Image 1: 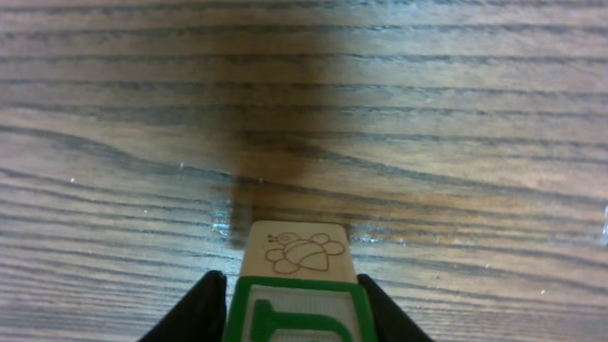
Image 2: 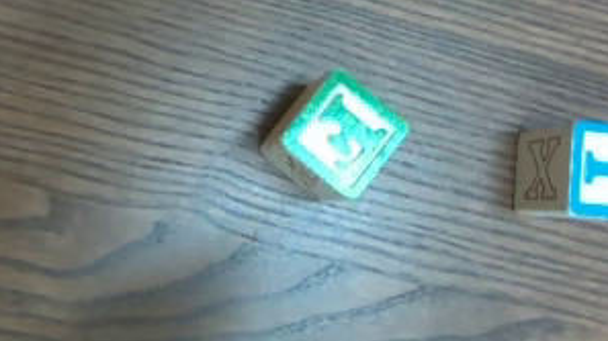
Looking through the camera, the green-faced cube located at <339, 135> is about 20.7 centimetres away.
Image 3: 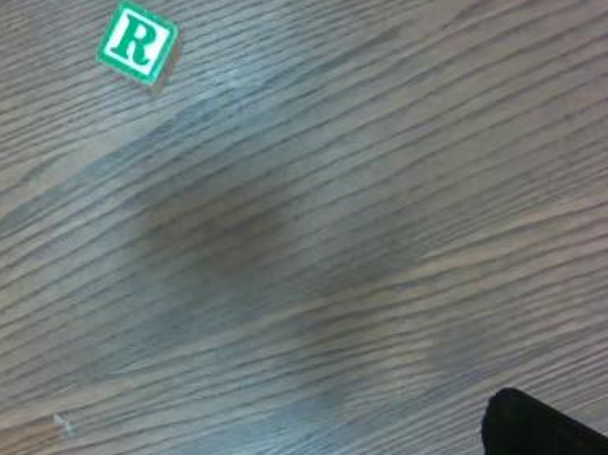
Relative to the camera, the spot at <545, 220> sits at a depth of 30.4 centimetres.
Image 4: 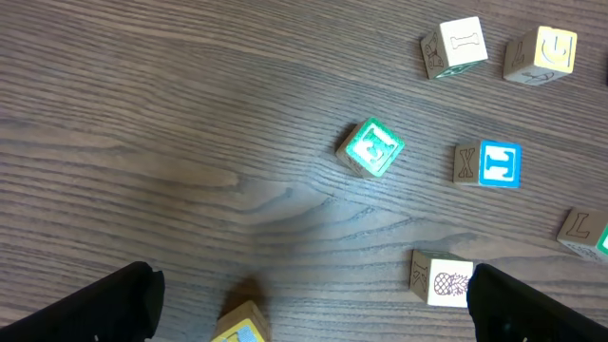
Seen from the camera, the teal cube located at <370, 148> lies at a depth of 20.1 centimetres.
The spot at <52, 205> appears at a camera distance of 20.8 centimetres.
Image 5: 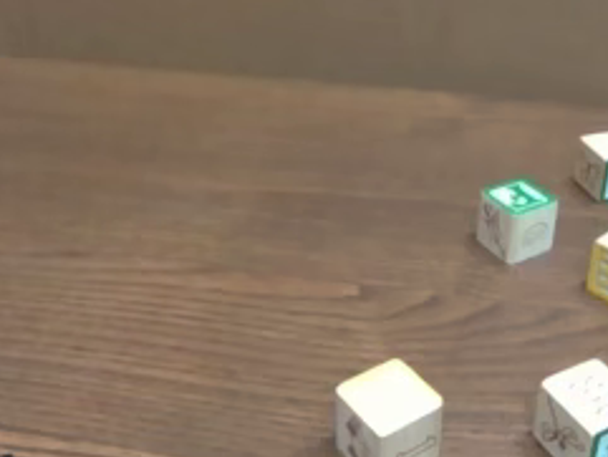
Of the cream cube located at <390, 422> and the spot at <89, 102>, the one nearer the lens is the cream cube located at <390, 422>.
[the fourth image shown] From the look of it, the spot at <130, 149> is 21.5 centimetres from the camera.
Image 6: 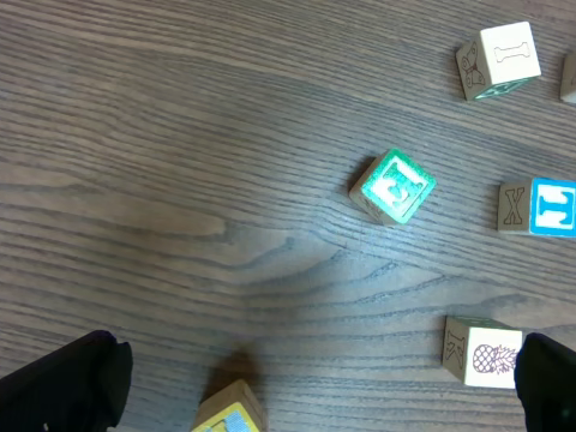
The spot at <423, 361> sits 22.6 centimetres from the camera.
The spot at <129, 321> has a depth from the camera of 22.0 centimetres.
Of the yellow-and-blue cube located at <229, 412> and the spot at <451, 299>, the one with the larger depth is the spot at <451, 299>.
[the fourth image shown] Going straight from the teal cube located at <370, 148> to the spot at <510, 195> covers 13.3 centimetres.
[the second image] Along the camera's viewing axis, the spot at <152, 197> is 22.0 centimetres out.
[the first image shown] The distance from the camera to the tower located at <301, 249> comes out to 9.2 centimetres.
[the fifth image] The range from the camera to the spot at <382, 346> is 36.9 centimetres.
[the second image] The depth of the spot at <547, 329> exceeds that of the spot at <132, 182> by 3.6 centimetres.
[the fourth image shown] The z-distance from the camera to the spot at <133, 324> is 8.3 centimetres.
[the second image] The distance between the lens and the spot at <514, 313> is 25.2 centimetres.
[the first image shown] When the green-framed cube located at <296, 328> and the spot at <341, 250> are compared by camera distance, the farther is the spot at <341, 250>.
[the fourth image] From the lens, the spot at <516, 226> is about 24.3 centimetres away.
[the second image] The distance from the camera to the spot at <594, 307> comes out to 26.0 centimetres.
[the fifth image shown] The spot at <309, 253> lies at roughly 43.5 centimetres from the camera.
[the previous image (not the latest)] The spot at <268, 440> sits 32.6 centimetres from the camera.
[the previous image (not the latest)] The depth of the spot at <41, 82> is 65.0 centimetres.
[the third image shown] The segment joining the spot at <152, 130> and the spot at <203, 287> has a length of 8.7 centimetres.
